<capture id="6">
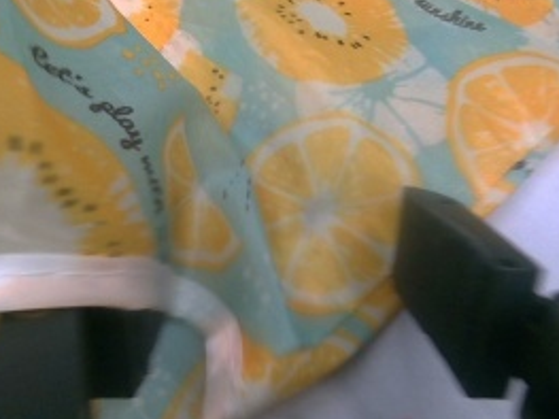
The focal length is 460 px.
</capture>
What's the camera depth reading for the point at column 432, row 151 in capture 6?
110 millimetres

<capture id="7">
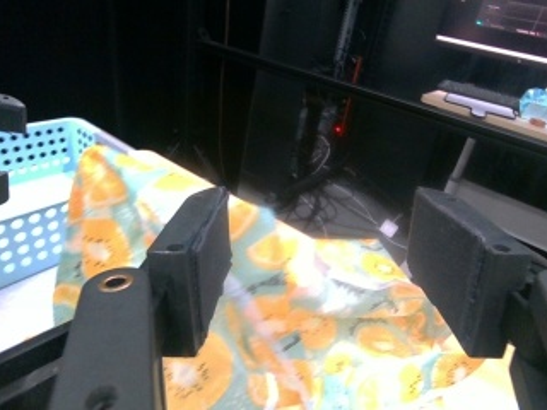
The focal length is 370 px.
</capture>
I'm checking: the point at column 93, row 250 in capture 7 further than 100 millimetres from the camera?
yes

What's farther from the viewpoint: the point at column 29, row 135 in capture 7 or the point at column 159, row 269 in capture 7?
the point at column 29, row 135 in capture 7

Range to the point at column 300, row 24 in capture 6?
133 millimetres

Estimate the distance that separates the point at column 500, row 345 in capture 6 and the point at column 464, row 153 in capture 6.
50 millimetres

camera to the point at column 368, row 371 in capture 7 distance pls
273 millimetres

